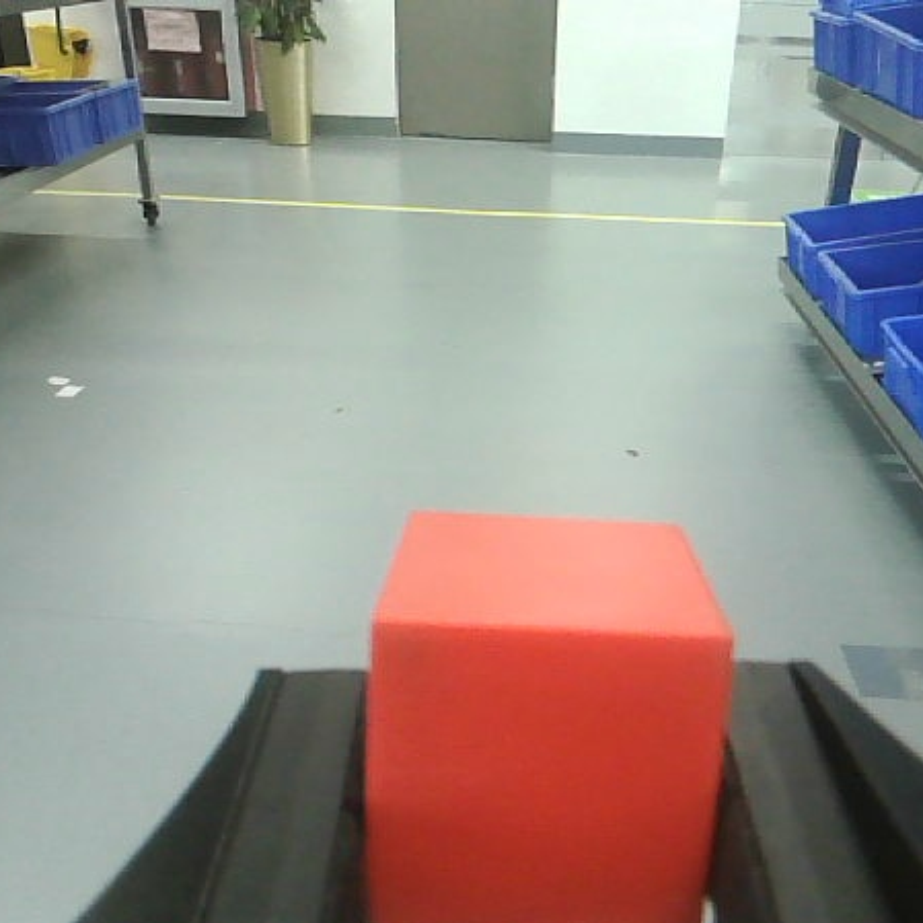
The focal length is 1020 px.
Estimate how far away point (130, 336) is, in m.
2.868
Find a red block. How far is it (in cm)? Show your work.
Position in the image: (549, 669)
Edges: (367, 719), (723, 733)
Apparent span = √((723 - 367)² + (733 - 719)²) = 356 px
Physical span ≈ 3.7 cm
Distance from the camera = focal length · physical span / apparent span = 1020 · 3.7 / 356 = 10.6 cm
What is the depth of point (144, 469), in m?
2.161
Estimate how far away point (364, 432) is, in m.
2.344
